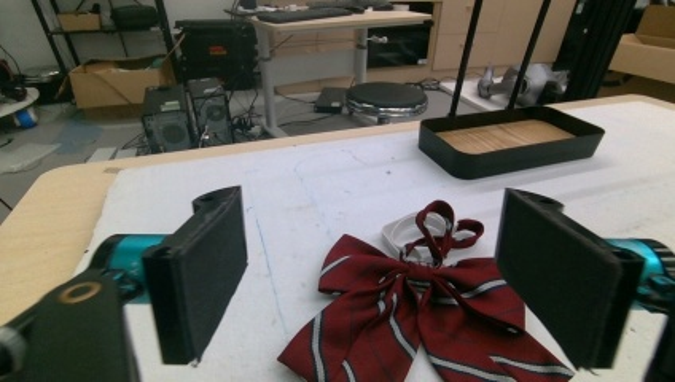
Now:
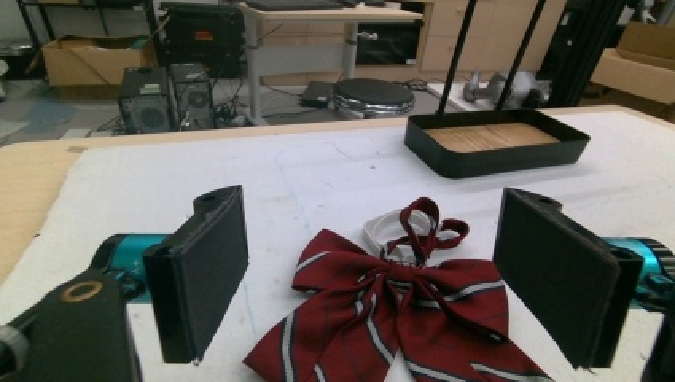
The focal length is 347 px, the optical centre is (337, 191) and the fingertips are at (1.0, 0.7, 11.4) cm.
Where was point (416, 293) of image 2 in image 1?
[435, 291]
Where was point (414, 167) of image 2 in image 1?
[429, 171]
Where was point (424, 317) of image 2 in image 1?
[443, 314]
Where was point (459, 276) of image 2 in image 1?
[475, 274]
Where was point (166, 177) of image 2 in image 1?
[195, 192]
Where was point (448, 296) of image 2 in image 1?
[465, 293]
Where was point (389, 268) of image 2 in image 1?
[408, 268]
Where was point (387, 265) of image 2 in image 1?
[406, 265]
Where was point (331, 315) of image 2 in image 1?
[356, 315]
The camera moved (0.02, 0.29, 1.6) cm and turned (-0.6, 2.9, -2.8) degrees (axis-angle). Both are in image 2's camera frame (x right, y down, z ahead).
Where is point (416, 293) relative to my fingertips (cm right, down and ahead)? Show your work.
Same point in image 1: (435, 291)
Lens distortion: small
Without the rotation = (435, 291) rotated by (0.6, -2.9, 2.8) degrees = (411, 290)
Parallax in x = 411 - 416 = -5 px, too small to triangulate
Depth ≈ 20.5 cm
Right of the camera = (x - centre x) × depth / focal length = (416 - 337) × 20.5 / 347 = 4.7 cm
Down from the camera = (y - centre y) × depth / focal length = (293 - 191) × 20.5 / 347 = 6.0 cm
Offset = (right, down, depth) - fingertips = (4.7, 6.0, 20.5) - (1.0, 0.7, 11.4) = (3.7, 5.3, 9.1) cm
Would closing now pinch that exact spot? no
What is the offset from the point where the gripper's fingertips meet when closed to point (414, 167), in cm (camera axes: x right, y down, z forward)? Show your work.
Same point in image 1: (429, 171)
Lens distortion: small
Without the rotation = (429, 171) rotated by (0.6, -2.9, 2.8) degrees = (411, 172)
Parallax in y = 172 - 167 = 5 px, too small to triangulate
Depth ≈ 36.4 cm
Right of the camera = (x - centre x) × depth / focal length = (414 - 337) × 36.4 / 347 = 8.1 cm
Down from the camera = (y - centre y) × depth / focal length = (167 - 191) × 36.4 / 347 = -2.5 cm
Offset = (right, down, depth) - fingertips = (8.1, -2.5, 36.4) - (1.0, 0.7, 11.4) = (7.1, -3.2, 25.0) cm
Would closing now pinch that exact spot? no
